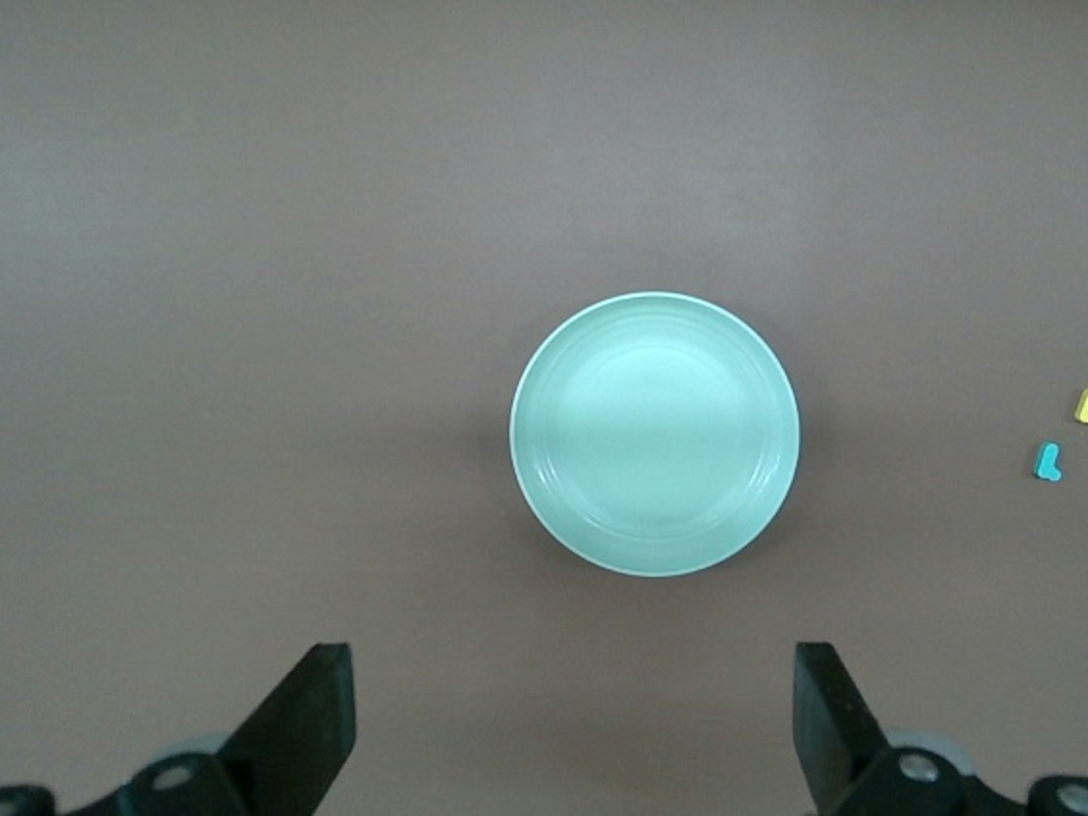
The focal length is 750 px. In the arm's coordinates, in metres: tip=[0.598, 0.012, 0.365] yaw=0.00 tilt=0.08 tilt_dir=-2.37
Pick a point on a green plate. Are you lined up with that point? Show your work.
Green plate: pixel (652, 415)
Where the gripper would land: (637, 391)
Gap right in the picture ≈ 0.010 m
Gap up in the picture ≈ -0.018 m
Picture right, in the arm's axes = (cos(yaw), sin(yaw)) = (cos(0.00), sin(0.00)) = (1.000, 0.000)
Picture up, in the arm's axes = (-sin(yaw), cos(yaw)) = (0.000, 1.000)
Move = gap right · picture right + gap up · picture up = 0.010 · (1.000, 0.000) + (-0.018) · (0.000, 1.000) = (0.010, -0.018) m
Target = tip + move = (0.598, 0.012) + (0.010, -0.018) = (0.608, -0.006) m
Distance to move = √(0.010² + (-0.018)²) = 0.021 m
Lined up (within 0.02 m)? 0.021 ≥ 0.02, so no
